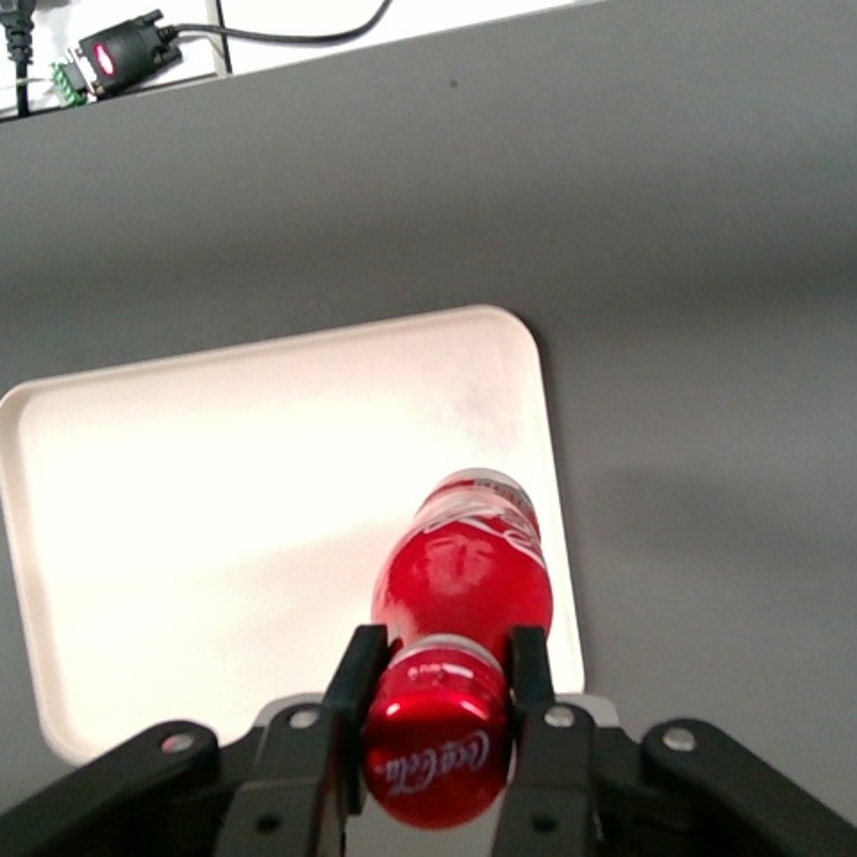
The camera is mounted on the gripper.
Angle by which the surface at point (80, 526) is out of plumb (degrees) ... 89
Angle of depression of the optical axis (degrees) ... 80
